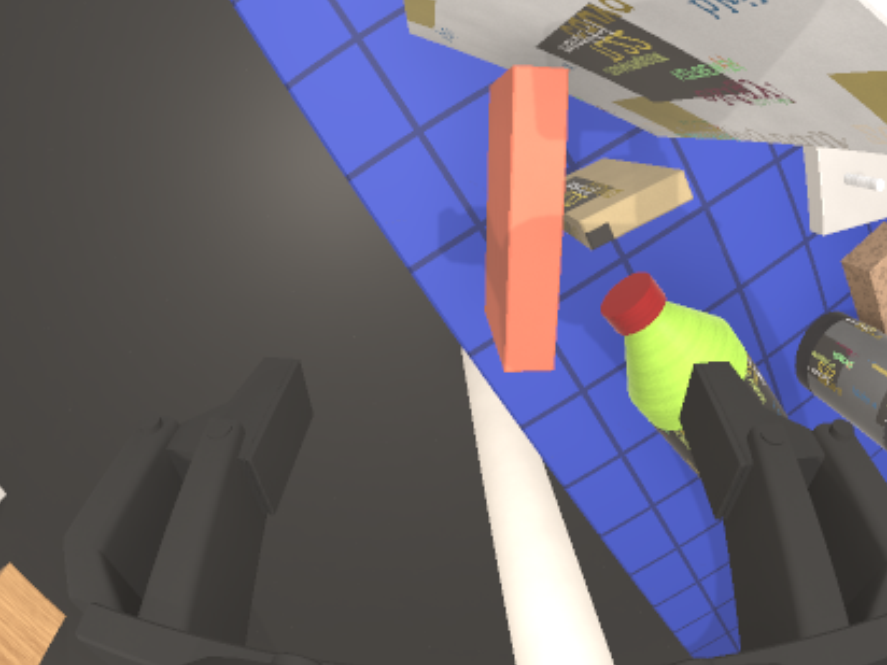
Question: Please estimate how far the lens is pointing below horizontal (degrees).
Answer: ~69°

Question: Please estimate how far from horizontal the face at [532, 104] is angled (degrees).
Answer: ~0°

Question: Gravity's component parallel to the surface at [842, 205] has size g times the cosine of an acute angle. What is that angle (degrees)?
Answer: ~90°

